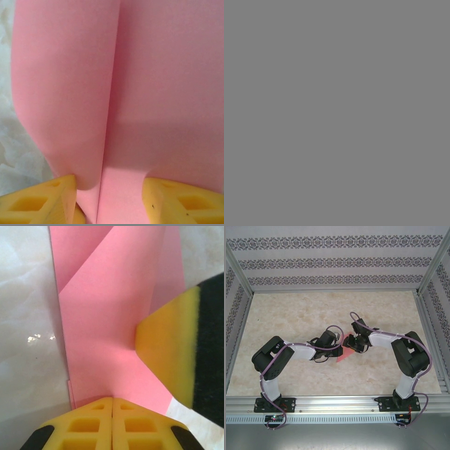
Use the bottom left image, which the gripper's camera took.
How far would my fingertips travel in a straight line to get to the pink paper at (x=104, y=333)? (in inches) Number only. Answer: 1.5
